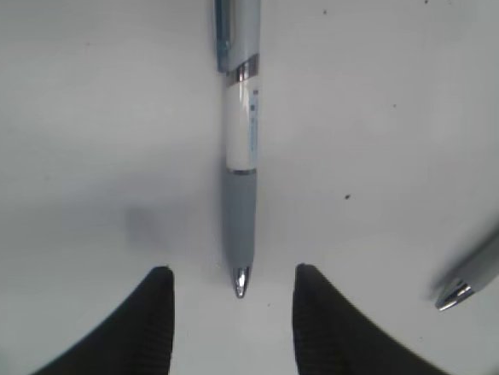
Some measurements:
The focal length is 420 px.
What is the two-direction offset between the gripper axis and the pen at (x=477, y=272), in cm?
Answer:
right by 10.2, then down by 2.4
